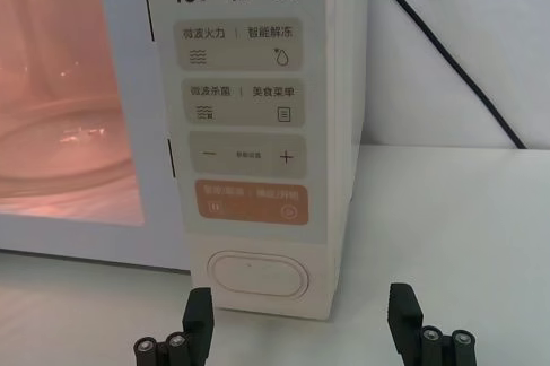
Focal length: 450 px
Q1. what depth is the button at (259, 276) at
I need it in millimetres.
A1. From the lens, the button at (259, 276) is about 247 millimetres away.

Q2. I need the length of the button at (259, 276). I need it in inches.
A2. End to end, the button at (259, 276) spans about 2.2 inches.

